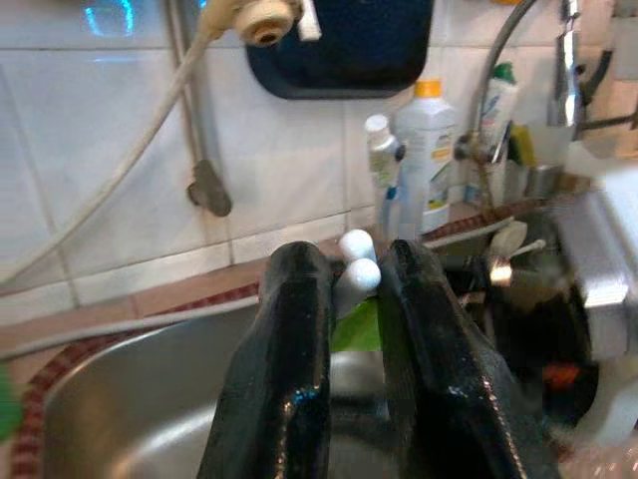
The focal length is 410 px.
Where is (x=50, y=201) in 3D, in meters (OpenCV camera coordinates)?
(-0.283, -0.037, 0.419)

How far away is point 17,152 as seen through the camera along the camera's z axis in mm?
394

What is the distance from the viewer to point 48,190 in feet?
1.362

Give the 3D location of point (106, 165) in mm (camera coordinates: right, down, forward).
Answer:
(-234, -78, 436)

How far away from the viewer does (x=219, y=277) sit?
52.5cm

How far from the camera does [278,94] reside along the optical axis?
511mm

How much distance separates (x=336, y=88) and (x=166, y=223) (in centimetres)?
27.8

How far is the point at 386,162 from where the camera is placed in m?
0.512

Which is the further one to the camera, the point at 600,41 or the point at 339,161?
the point at 600,41

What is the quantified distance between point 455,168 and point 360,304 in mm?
688

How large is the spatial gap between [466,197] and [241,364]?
0.767 metres

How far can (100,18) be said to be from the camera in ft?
1.313

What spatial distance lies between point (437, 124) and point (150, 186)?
397mm

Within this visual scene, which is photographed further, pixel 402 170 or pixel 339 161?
pixel 339 161

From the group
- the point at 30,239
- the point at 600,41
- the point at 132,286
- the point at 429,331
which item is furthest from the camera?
the point at 600,41

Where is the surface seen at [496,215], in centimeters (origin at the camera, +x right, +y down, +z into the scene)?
(31.8, -3.8, 71.2)

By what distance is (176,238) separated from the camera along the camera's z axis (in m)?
0.504

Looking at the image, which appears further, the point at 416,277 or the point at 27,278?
the point at 27,278

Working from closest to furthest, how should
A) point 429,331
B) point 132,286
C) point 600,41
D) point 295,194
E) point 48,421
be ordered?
point 429,331 < point 48,421 < point 132,286 < point 295,194 < point 600,41

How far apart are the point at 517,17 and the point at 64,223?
66.7 cm

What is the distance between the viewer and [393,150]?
0.498 m

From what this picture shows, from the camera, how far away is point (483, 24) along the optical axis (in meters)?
0.663

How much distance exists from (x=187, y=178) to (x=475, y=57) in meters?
0.520
